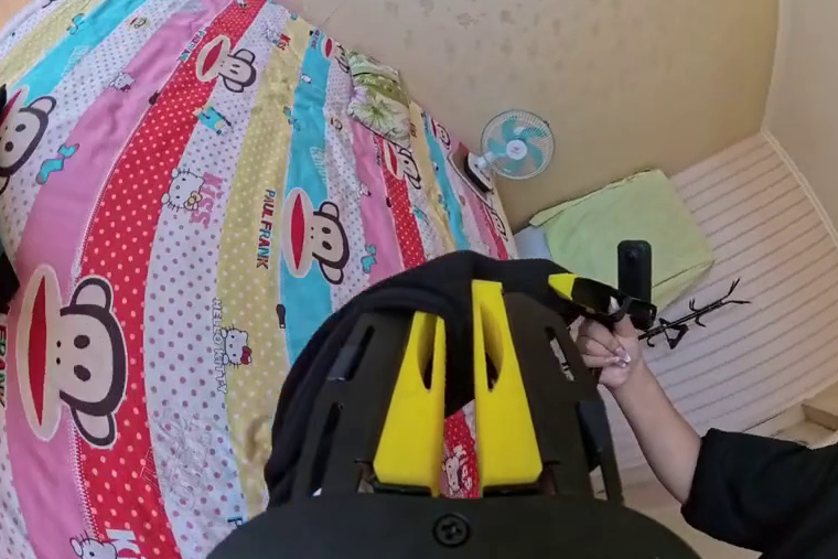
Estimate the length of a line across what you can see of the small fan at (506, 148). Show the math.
True size: about 30.8 cm
Endpoints: (485, 127), (534, 176)
Size in pixels = sqrt((534 - 485)^2 + (176 - 127)^2) = 69 px
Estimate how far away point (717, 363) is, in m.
1.71
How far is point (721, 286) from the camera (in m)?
1.75
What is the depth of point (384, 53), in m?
0.98
